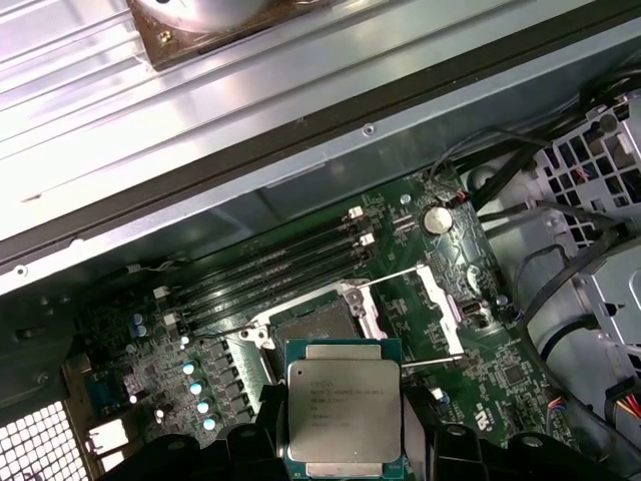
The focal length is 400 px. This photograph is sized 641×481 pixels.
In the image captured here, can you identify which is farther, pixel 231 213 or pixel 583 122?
pixel 583 122

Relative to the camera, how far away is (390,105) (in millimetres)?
146

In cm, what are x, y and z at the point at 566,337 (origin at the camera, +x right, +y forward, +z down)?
(18.3, 29.3, 6.8)

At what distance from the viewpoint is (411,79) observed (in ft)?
0.48

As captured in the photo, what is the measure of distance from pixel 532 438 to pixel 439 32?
1.015ft

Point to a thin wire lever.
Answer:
(430, 361)

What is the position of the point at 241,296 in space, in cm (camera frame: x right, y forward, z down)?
(-5.7, 28.9, 3.7)

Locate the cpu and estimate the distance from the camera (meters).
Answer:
(344,406), 0.144 meters

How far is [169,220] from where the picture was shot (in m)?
0.14

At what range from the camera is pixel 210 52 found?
320 mm

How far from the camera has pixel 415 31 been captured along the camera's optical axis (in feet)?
1.03

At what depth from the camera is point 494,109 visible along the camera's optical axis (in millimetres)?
194

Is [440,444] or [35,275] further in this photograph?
[35,275]

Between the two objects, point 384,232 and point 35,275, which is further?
point 384,232

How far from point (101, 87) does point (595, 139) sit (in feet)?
1.19

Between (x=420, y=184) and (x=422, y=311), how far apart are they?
0.09 m

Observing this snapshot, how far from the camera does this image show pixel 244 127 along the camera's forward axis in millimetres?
313

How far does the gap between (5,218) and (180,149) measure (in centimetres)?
15.0

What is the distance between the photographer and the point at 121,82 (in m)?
0.32
